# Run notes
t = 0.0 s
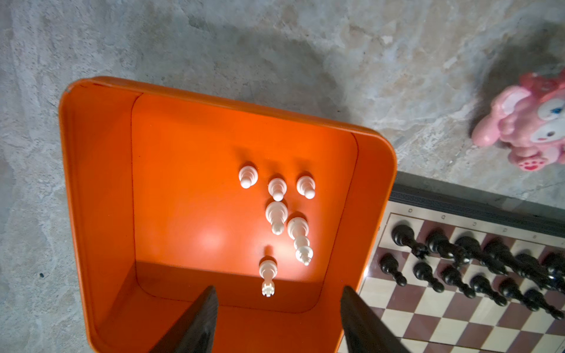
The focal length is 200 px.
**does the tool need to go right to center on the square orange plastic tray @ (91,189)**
no

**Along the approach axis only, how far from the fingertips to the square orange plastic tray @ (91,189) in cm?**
4.8 centimeters

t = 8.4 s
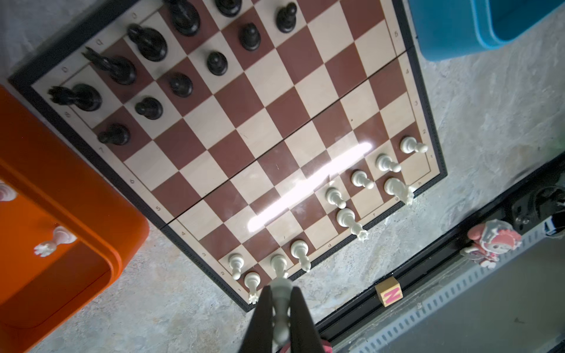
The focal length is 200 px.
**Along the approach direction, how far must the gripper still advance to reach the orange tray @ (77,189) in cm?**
7.4 centimeters

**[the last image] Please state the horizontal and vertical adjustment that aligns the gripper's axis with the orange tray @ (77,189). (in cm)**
left: 15.3 centimeters, up: 1.4 centimeters

